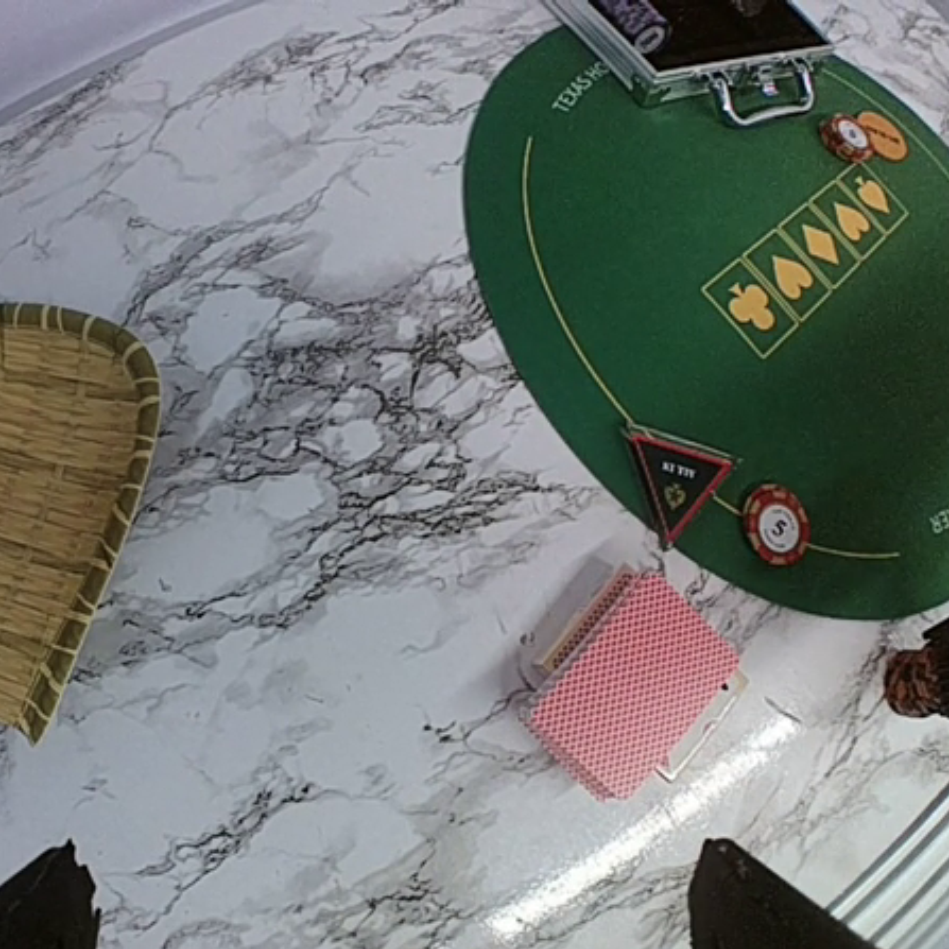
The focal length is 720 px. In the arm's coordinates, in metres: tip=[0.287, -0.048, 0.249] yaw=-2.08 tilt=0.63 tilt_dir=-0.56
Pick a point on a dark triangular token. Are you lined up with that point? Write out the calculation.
Dark triangular token: at (682, 472)
Going straight down, the gripper lands at: (372, 738)
Offset right in the image: about 0.165 m
Offset up in the image: about 0.129 m
Image right, in the arm's axes = (cos(yaw), sin(yaw)) = (cos(-2.08), sin(-2.08)) = (-0.487, -0.873)
Image up, in the arm's axes = (-sin(yaw), cos(yaw)) = (0.873, -0.487)
Move = offset right * image right + offset up * image up = 0.165 * (-0.487, -0.873) + 0.129 * (0.873, -0.487) = (0.032, -0.207) m
Goal = tip + move = (0.287, -0.048) + (0.032, -0.207) = (0.319, -0.255) m
Distance to move = sqrt(0.032^2 + (-0.207)^2) = 0.209 m
Lined up (within 0.02 m)? 0.209 >= 0.02, so no
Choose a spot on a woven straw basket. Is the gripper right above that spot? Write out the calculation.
Woven straw basket: at (13, 440)
Going straight down, the gripper lands at: (372, 738)
Offset right in the image: about -0.191 m
Offset up in the image: about 0.152 m
Image right, in the arm's axes = (cos(yaw), sin(yaw)) = (cos(-2.08), sin(-2.08)) = (-0.487, -0.873)
Image up, in the arm's axes = (-sin(yaw), cos(yaw)) = (0.873, -0.487)
Move = offset right * image right + offset up * image up = -0.191 * (-0.487, -0.873) + 0.152 * (0.873, -0.487) = (0.226, 0.093) m
Goal = tip + move = (0.287, -0.048) + (0.226, 0.093) = (0.513, 0.045) m
Distance to move = sqrt(0.226^2 + 0.093^2) = 0.244 m
Lined up (within 0.02 m)? 0.244 >= 0.02, so no
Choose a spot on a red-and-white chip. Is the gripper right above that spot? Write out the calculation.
Red-and-white chip: at (773, 514)
Going straight down, the gripper lands at: (372, 738)
Offset right in the image: about 0.216 m
Offset up in the image: about 0.105 m
Image right, in the arm's axes = (cos(yaw), sin(yaw)) = (cos(-2.08), sin(-2.08)) = (-0.487, -0.873)
Image up, in the arm's axes = (-sin(yaw), cos(yaw)) = (0.873, -0.487)
Move = offset right * image right + offset up * image up = 0.216 * (-0.487, -0.873) + 0.105 * (0.873, -0.487) = (-0.014, -0.240) m
Goal = tip + move = (0.287, -0.048) + (-0.014, -0.240) = (0.273, -0.288) m
Distance to move = sqrt((-0.014)^2 + (-0.240)^2) = 0.240 m
Lined up (within 0.02 m)? 0.240 >= 0.02, so no
